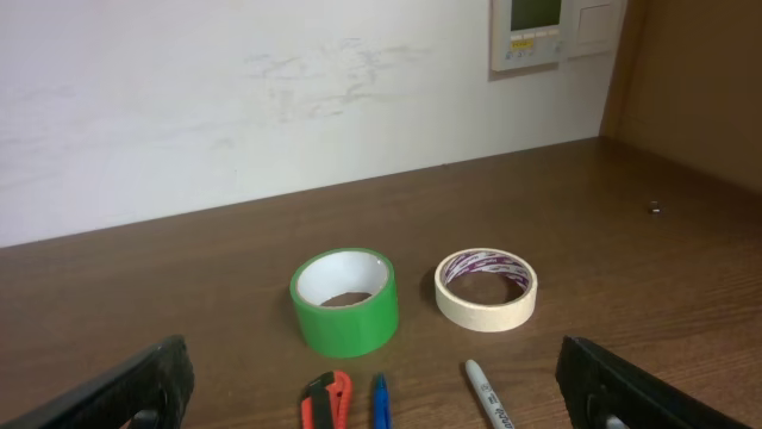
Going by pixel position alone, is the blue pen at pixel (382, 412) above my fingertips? no
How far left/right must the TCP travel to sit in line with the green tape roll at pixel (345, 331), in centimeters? 2.6 centimeters left
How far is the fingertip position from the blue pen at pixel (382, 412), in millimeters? 196 millimeters
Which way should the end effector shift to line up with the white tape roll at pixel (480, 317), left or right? right
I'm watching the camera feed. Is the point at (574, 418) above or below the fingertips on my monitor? below
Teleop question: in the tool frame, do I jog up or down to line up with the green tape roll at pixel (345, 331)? down
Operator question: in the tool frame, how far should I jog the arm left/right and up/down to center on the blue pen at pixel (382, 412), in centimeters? 0.3 centimeters right, 16.2 centimeters down
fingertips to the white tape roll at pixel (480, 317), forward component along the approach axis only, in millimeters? 186 millimeters
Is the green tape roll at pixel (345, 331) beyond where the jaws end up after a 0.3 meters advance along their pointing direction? no
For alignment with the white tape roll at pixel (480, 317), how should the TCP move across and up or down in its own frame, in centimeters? 8.4 centimeters right, 14.1 centimeters down
